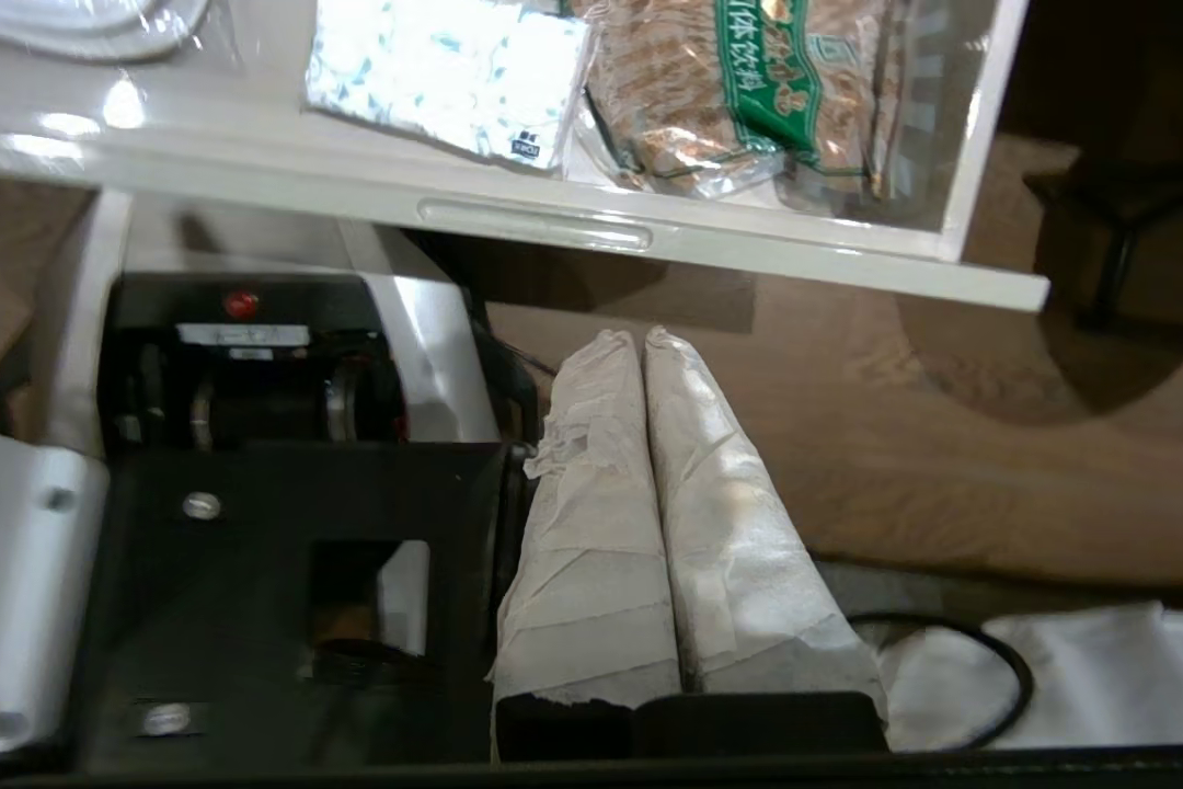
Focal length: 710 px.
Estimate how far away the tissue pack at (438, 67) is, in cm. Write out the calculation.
Real size ~ 18.7 cm
Edge pixels: (314, 40), (576, 97)
Apparent size = sqrt((576 - 314)**2 + (97 - 40)**2) = 268 px
Depth = focal length * real size / apparent size = 710 * 18.7 / 268 = 49.5 cm
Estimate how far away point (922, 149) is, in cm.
45.9
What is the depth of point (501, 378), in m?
0.77
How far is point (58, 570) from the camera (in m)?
0.32
